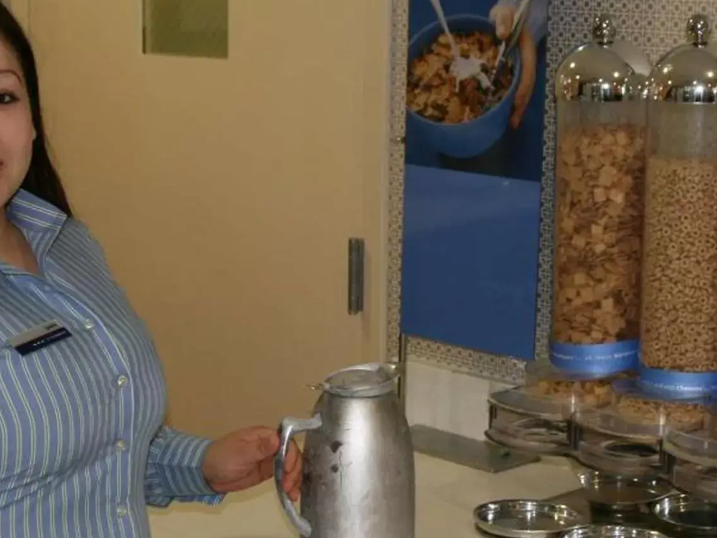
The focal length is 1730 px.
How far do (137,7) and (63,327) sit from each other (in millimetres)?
1528

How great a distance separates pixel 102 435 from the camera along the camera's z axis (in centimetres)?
171

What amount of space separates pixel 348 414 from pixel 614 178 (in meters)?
0.51

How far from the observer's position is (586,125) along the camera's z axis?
6.92ft

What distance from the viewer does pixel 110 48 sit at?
10.5ft

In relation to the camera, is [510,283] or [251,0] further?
[251,0]

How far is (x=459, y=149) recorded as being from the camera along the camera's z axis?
2.42 meters

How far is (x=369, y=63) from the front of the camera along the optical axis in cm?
267

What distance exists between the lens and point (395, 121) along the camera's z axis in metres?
2.64

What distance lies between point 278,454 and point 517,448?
38cm

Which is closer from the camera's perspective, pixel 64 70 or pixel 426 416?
pixel 426 416

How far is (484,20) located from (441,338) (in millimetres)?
466

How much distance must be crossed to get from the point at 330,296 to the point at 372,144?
0.27 m

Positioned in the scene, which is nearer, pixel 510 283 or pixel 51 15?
pixel 510 283

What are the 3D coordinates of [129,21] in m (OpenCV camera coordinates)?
(-0.42, -0.45, 3.15)

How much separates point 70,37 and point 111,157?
0.83ft

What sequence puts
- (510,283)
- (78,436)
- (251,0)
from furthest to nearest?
(251,0) > (510,283) > (78,436)

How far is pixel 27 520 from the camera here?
1.66 m

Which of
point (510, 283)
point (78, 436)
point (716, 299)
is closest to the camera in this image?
point (78, 436)

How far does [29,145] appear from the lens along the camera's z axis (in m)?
1.76

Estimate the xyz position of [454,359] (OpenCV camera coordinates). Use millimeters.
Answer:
(143, 135, 2579)

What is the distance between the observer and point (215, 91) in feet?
9.80

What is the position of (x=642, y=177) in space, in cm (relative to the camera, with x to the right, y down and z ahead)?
(34, -11, 209)
